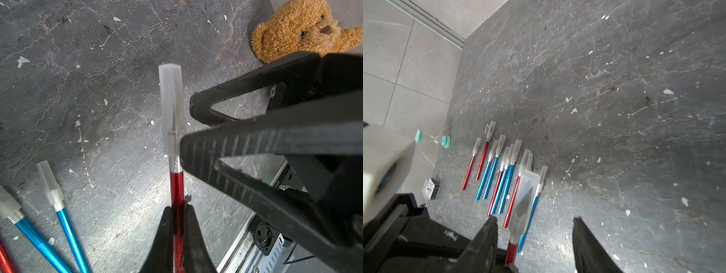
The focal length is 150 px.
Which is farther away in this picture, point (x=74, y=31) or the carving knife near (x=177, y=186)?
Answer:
point (x=74, y=31)
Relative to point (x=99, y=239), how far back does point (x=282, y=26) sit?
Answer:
about 10.3cm
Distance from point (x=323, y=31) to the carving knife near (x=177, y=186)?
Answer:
about 36.9cm
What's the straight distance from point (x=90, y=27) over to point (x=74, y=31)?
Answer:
about 1.7cm
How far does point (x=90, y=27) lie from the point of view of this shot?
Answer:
about 17.2cm
